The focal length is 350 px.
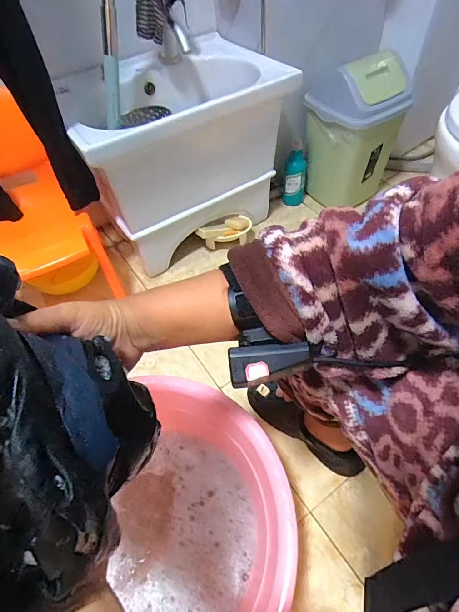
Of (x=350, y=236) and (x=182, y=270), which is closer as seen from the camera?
(x=350, y=236)

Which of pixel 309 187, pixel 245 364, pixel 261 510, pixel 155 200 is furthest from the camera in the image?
pixel 309 187

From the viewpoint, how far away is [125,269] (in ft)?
3.760

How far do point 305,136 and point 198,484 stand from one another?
1.029m

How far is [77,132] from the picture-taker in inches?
28.74

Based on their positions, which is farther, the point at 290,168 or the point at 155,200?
the point at 290,168

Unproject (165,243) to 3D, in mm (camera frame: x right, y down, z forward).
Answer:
(-188, -186, 1041)

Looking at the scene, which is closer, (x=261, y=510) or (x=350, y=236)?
(x=350, y=236)

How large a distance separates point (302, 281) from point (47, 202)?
0.822 metres

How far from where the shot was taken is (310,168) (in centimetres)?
124.4

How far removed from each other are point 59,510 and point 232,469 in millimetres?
565

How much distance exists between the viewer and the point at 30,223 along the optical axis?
2.870ft

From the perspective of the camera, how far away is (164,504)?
2.170ft

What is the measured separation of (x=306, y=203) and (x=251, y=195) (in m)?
0.310

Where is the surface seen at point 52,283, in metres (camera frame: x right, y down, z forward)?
(-0.486, -0.062, 0.966)

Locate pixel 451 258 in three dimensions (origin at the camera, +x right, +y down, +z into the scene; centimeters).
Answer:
(13.5, -2.9, 21.5)

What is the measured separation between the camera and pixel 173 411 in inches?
27.08

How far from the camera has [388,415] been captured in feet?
1.128

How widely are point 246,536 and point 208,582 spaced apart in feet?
0.295

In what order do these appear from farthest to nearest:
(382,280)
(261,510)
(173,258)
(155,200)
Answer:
1. (173,258)
2. (155,200)
3. (261,510)
4. (382,280)

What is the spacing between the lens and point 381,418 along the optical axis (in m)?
0.349

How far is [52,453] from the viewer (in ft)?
0.608

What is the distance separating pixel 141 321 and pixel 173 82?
0.967 m
